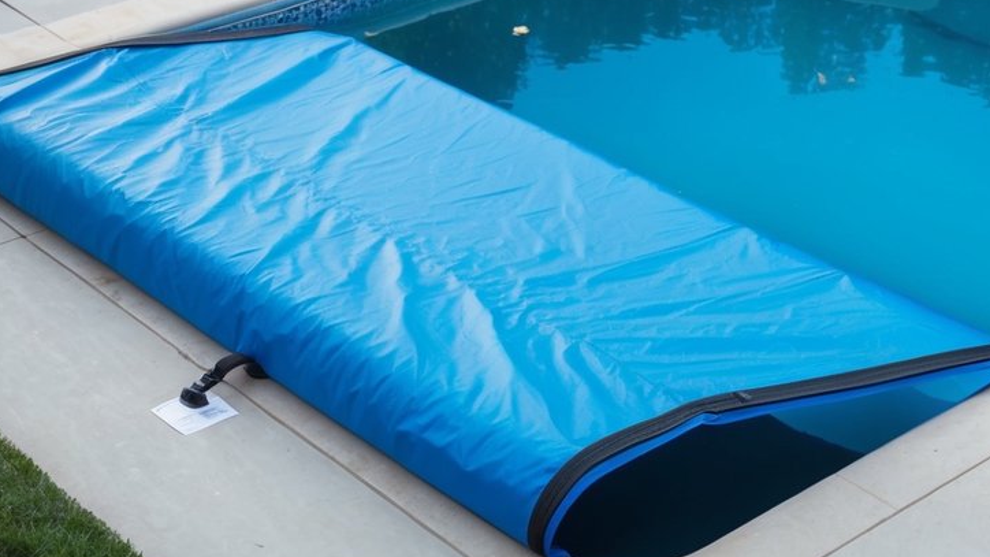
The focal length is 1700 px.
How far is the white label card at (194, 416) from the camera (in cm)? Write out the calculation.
Edge pixels: (151, 410), (238, 415)
Actual span ≈ 24.3 cm
Apparent span = √((238 - 151)² + (415 - 410)²) = 87 px
Distance from the camera = focal length · actual span / apparent span = 1700 · 24.3 / 87 = 474.8 cm
